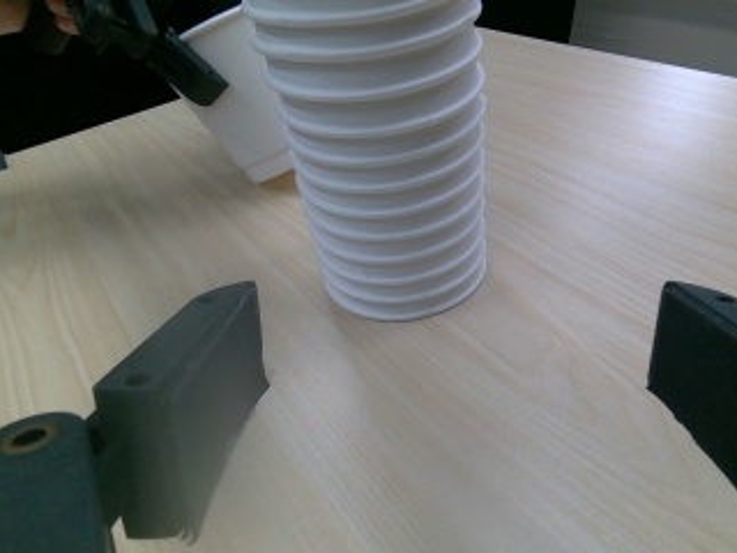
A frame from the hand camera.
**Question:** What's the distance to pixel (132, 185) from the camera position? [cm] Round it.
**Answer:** 40 cm or so.

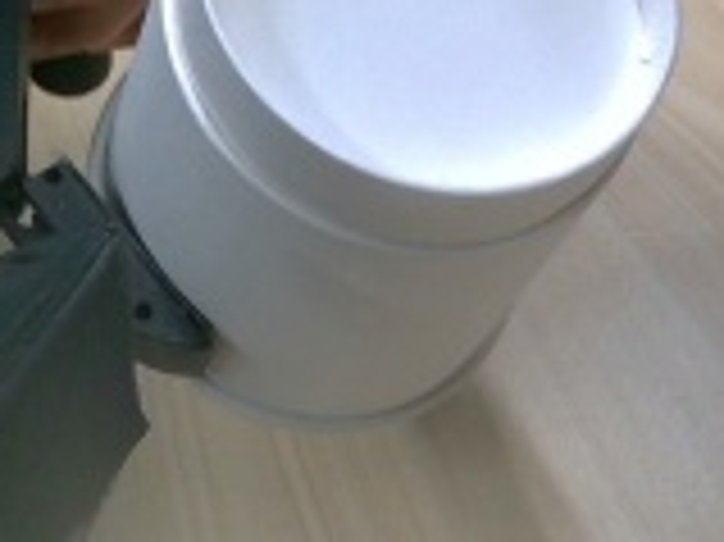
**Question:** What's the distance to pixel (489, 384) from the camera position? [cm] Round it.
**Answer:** 25 cm or so.

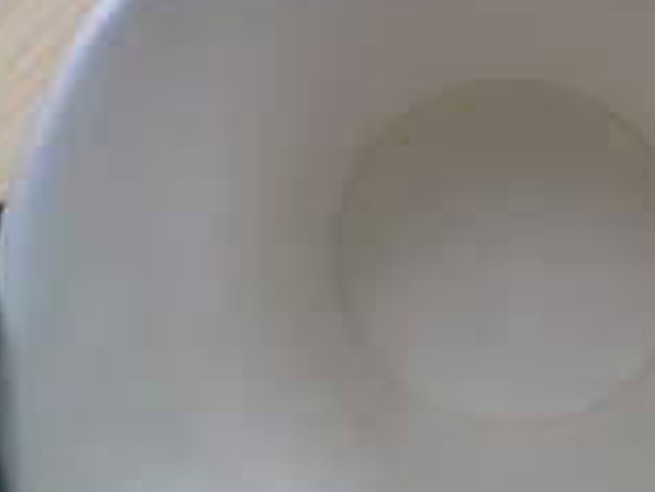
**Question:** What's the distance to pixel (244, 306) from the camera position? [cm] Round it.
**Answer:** 10 cm or so.

